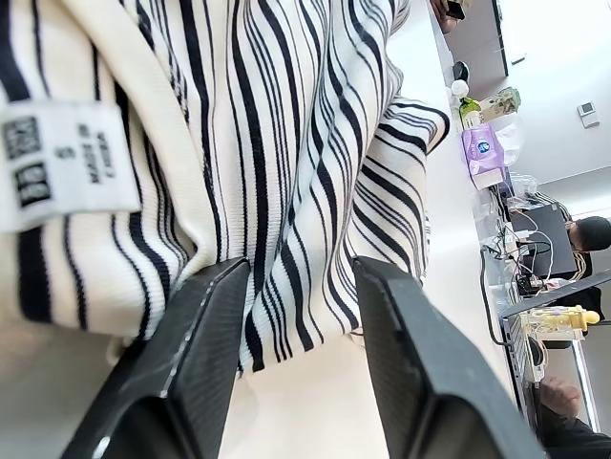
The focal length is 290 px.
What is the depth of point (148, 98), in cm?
6.9
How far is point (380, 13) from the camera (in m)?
0.149
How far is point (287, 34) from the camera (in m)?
0.116
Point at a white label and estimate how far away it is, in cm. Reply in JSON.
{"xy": [47, 163], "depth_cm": 5.7}
